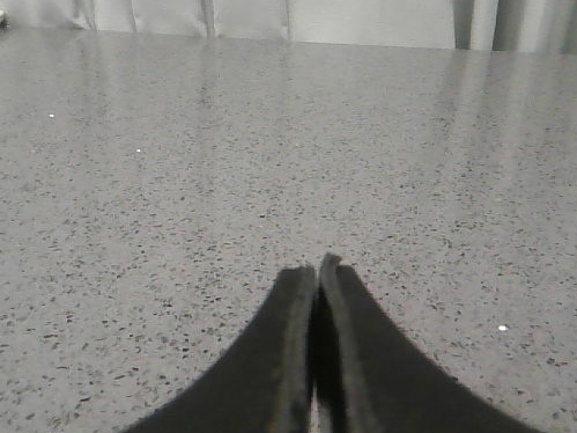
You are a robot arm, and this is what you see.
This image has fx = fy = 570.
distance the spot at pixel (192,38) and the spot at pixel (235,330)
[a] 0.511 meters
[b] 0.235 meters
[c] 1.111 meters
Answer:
a
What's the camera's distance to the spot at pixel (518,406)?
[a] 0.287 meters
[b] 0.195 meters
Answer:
b
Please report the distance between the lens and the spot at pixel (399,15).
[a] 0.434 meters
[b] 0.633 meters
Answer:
b
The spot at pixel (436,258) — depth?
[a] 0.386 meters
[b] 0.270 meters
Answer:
b
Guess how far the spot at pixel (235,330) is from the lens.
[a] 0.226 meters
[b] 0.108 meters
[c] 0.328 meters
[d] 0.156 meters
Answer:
a
